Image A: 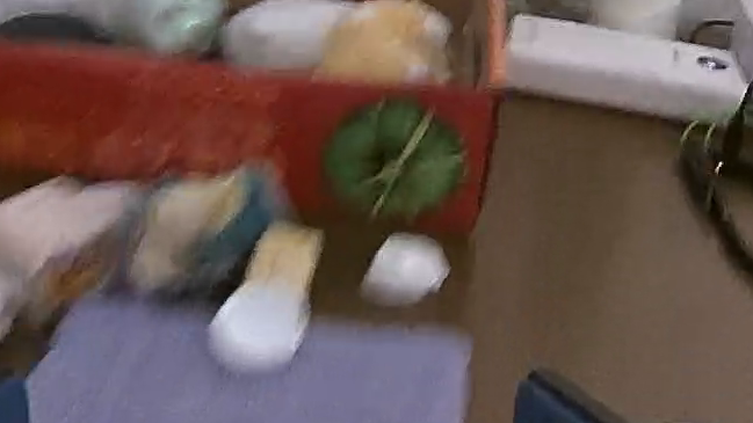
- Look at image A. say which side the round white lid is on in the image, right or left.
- Left.
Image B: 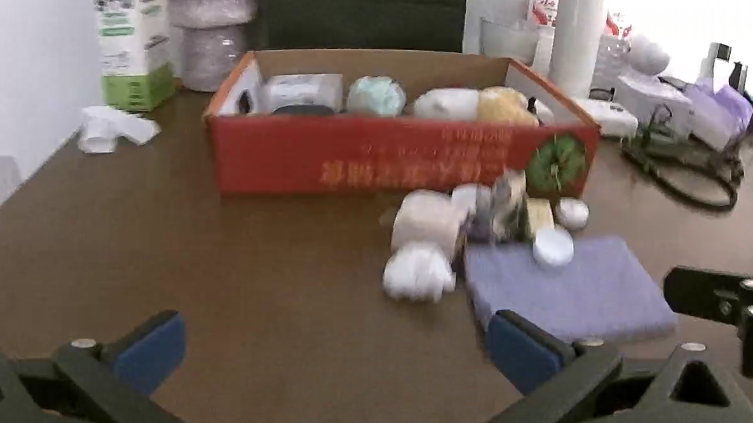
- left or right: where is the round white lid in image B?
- Right.
